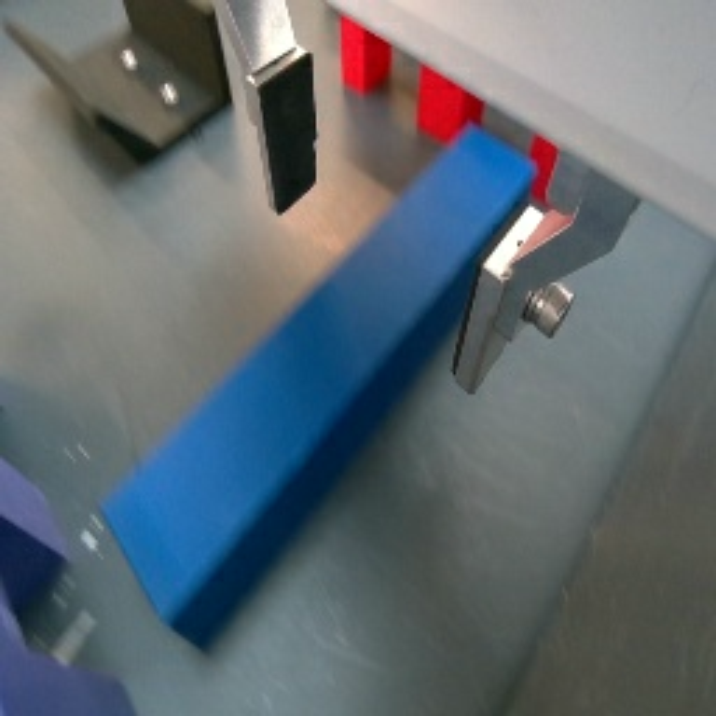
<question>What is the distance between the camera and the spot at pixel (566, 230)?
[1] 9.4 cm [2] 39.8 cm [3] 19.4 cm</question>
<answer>[1] 9.4 cm</answer>
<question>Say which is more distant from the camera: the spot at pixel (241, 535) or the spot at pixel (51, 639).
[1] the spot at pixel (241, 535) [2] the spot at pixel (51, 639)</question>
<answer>[2] the spot at pixel (51, 639)</answer>
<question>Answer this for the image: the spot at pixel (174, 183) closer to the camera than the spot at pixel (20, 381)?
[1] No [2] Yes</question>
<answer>[1] No</answer>
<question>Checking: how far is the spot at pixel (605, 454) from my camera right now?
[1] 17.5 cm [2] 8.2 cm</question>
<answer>[1] 17.5 cm</answer>
